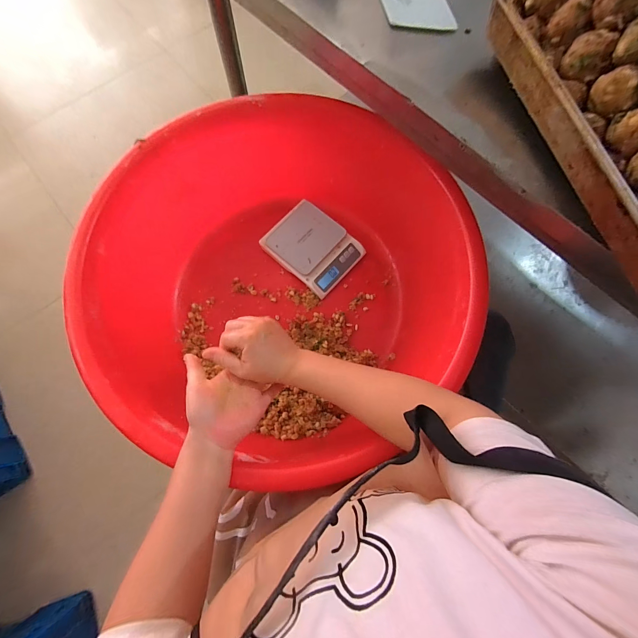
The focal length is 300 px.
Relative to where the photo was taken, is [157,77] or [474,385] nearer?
[474,385]

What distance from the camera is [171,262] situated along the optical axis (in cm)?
61.1

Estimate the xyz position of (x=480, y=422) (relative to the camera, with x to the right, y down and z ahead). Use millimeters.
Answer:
(159, 101, 295)

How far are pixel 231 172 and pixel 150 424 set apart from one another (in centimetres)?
48.8

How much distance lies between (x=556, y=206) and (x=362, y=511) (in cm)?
38.7

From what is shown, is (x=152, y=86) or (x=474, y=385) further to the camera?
(x=152, y=86)

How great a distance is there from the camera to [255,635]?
0.197 m

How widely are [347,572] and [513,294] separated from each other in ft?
3.237

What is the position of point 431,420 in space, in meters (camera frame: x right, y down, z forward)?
(0.110, 0.098, 0.291)

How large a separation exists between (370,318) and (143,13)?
2.021 m

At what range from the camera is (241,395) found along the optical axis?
0.398 metres

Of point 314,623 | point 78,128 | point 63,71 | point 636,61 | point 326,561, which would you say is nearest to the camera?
point 314,623

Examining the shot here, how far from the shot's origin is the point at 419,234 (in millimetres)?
572

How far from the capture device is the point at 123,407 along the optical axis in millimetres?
406

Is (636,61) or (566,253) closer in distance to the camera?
(636,61)

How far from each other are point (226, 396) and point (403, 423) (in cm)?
22.1

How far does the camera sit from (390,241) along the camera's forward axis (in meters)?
0.640

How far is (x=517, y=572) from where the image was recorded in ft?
0.565

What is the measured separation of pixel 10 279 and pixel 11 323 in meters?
0.203

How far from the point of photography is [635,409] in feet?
2.820

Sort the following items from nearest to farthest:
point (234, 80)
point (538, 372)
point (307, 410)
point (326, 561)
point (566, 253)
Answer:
point (326, 561)
point (566, 253)
point (307, 410)
point (234, 80)
point (538, 372)

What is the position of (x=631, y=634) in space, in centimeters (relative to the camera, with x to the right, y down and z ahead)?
(13.5, 13.7, 12.9)

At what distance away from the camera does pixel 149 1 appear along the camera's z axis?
4.880 feet
